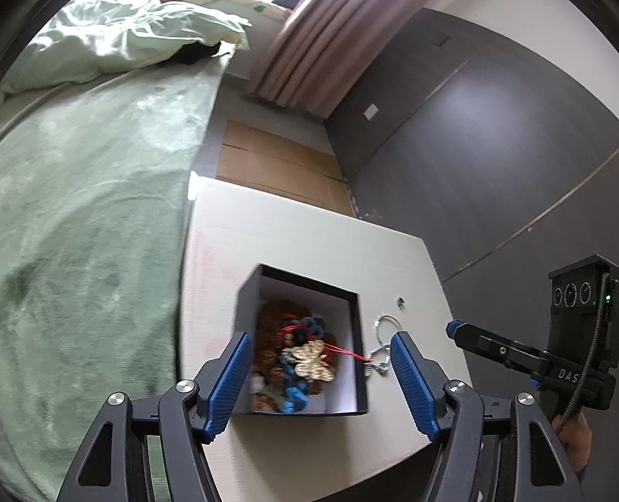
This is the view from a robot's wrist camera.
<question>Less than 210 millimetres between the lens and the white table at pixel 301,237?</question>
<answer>No</answer>
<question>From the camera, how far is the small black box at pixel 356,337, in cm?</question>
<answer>~21.4 centimetres</answer>
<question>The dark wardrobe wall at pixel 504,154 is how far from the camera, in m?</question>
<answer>~0.613 metres</answer>
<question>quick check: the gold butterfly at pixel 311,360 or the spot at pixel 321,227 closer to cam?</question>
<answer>The gold butterfly at pixel 311,360</answer>
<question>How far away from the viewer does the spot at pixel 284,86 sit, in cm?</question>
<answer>~131.4 centimetres</answer>
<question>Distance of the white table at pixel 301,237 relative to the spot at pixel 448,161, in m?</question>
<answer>~0.789 metres</answer>
